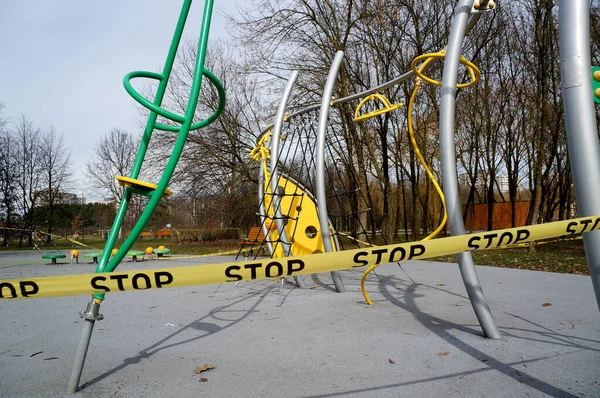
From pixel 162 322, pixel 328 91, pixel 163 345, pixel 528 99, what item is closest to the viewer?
pixel 163 345

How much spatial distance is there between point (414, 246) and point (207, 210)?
71.9 ft

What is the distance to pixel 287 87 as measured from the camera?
25.8 feet

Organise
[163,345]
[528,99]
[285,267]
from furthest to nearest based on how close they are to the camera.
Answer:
[528,99]
[163,345]
[285,267]

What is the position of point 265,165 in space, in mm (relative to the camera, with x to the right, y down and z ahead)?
(-694, -674, 8508)

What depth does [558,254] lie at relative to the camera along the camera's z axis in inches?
529

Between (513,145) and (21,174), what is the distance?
35.5 m

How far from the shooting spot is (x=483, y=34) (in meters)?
16.2

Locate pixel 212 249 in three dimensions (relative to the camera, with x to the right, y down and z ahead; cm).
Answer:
(-447, 258, 2161)

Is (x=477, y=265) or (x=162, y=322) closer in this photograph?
(x=162, y=322)

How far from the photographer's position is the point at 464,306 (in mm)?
5387

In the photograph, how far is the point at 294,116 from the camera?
816 centimetres

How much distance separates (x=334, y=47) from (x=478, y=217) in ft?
80.5

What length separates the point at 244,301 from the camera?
6.47 metres

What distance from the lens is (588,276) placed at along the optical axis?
8.27 metres

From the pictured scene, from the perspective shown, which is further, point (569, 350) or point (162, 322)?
point (162, 322)

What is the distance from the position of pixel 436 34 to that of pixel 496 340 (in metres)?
14.5

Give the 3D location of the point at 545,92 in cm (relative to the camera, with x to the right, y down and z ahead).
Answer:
(805, -349, 1387)

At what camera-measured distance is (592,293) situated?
20.3ft

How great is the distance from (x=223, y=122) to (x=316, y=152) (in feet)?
49.5

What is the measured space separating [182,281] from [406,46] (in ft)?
55.6

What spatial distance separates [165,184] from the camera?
124 inches

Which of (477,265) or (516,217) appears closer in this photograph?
(477,265)
